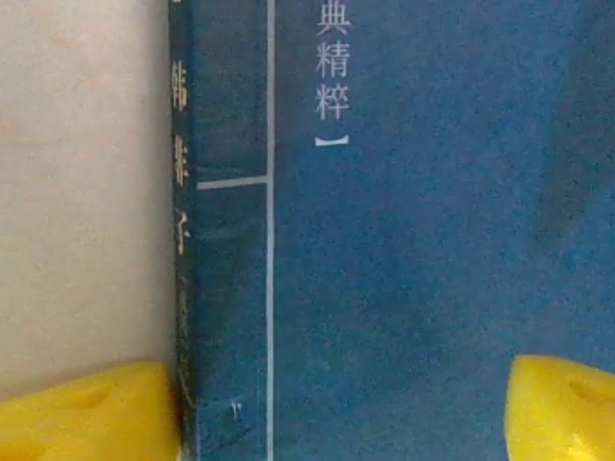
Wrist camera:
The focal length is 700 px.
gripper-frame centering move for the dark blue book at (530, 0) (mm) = 26 to the right, 48 up
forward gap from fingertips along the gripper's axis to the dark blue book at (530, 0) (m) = 0.022
